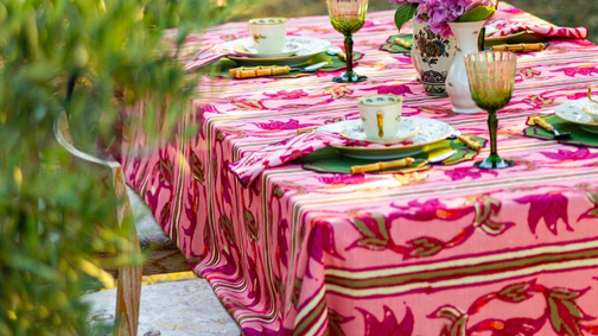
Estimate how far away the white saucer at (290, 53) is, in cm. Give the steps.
Endpoints: (222, 45), (332, 45)
Real size ≈ 19.3 cm
Apparent size = 332 − 222 = 110 px
Focal length ≈ 3050 px
Distance from the camera = focal length × real size / apparent size = 3050 × 19.3 / 110 = 535.1 cm
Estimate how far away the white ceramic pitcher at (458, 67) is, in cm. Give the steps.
Endpoints: (466, 22), (462, 113)
Real size ≈ 14.7 cm
Apparent size = √((466 − 462)² + (113 − 22)²) = 91 px
Distance from the camera = focal length × real size / apparent size = 3050 × 14.7 / 91 = 492.7 cm
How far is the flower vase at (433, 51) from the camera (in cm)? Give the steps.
Endpoints: (427, 23), (426, 93)
Real size ≈ 11.7 cm
Apparent size = √((427 − 426)² + (93 − 23)²) = 70 px
Distance from the camera = focal length × real size / apparent size = 3050 × 11.7 / 70 = 509.8 cm
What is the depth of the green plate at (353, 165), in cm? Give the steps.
Endpoints: (302, 165), (483, 147)
Real size ≈ 28.0 cm
Apparent size = √((483 − 302)² + (165 − 147)²) = 182 px
Distance from the camera = focal length × real size / apparent size = 3050 × 28.0 / 182 = 469.2 cm
